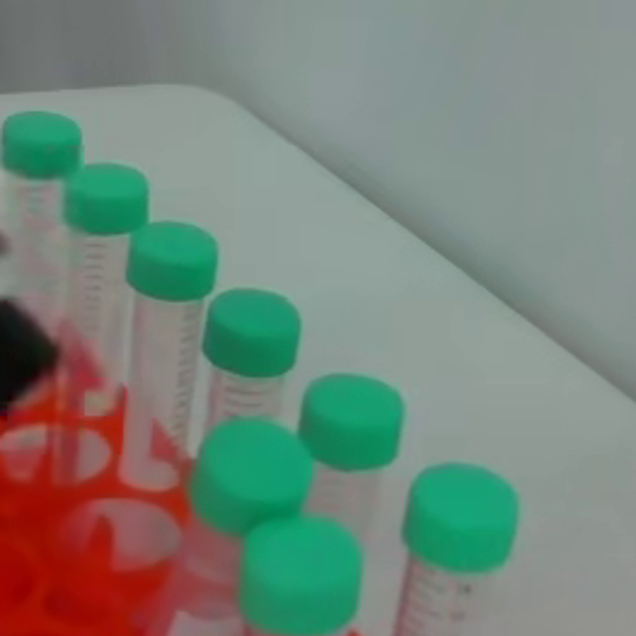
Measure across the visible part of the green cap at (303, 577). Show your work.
Real size ≈ 2.0 cm
Edges: (240, 577), (359, 577)
Size in pixels = 359 - 240 = 119 px
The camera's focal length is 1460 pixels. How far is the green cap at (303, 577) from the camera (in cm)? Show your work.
Depth = focal length * real size / size in pixels = 1460 * 2.0 / 119 = 24.5 cm
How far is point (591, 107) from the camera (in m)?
0.534
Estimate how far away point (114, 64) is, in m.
0.825
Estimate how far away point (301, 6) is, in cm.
67.2
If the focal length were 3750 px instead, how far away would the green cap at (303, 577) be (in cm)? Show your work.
Depth = focal length * real size / size in pixels = 3750 * 2.0 / 119 = 63.0 cm
